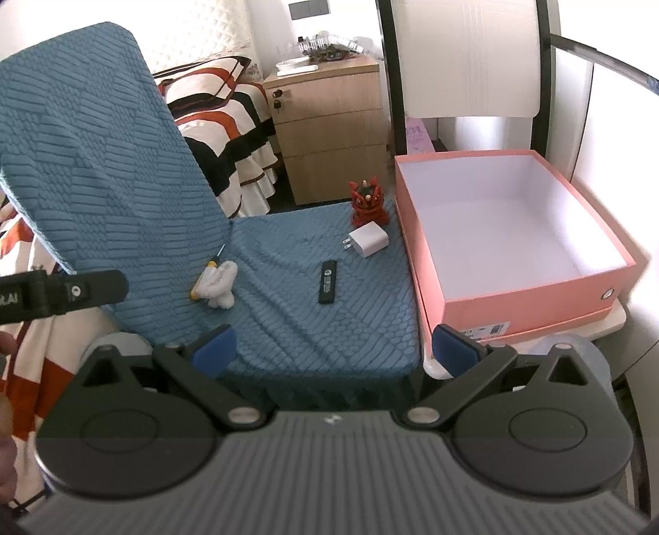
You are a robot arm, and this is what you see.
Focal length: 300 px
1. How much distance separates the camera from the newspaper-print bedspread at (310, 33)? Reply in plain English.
No newspaper-print bedspread in view, so I can't say.
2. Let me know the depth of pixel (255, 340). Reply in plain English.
Roughly 0.447m.
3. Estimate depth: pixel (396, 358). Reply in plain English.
It's 0.385m away.
